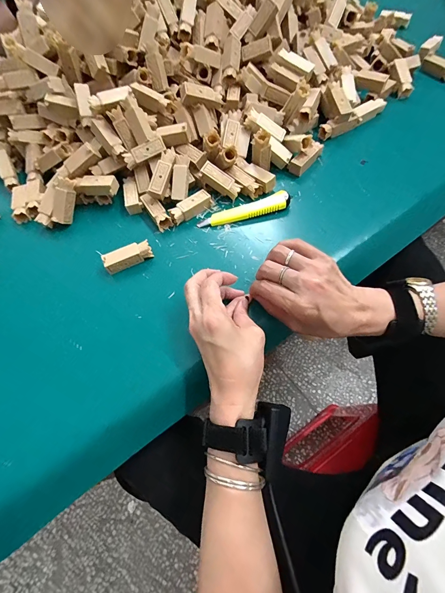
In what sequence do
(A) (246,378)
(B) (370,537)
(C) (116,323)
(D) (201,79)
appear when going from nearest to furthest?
(B) (370,537)
(A) (246,378)
(C) (116,323)
(D) (201,79)

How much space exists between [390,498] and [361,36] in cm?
64.6

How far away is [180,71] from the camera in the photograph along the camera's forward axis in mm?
449

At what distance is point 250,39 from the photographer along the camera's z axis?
1.507ft

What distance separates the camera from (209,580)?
0.238m

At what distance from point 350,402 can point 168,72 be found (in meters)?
0.986

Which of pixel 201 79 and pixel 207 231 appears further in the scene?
pixel 201 79

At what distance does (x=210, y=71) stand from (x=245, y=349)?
42.9 cm

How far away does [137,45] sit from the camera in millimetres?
446

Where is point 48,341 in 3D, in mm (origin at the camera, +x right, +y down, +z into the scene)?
(-209, 54, 358)

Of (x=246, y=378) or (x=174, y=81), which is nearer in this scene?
(x=246, y=378)

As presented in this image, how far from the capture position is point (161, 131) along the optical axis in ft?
1.407

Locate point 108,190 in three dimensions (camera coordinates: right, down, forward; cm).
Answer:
(-16.1, -14.9, 42.1)

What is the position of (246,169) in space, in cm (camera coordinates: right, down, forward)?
(3.5, -18.3, 43.0)

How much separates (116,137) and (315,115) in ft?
1.010

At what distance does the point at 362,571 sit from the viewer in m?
0.187

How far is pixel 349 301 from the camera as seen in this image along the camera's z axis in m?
0.302

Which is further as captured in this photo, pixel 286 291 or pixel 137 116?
pixel 137 116

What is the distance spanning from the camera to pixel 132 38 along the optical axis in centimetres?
44.4

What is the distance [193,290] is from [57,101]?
0.363 metres

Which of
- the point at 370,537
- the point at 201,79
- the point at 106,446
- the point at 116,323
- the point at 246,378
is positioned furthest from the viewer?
the point at 201,79

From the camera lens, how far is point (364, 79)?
1.581 ft

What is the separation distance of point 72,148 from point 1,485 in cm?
44.0
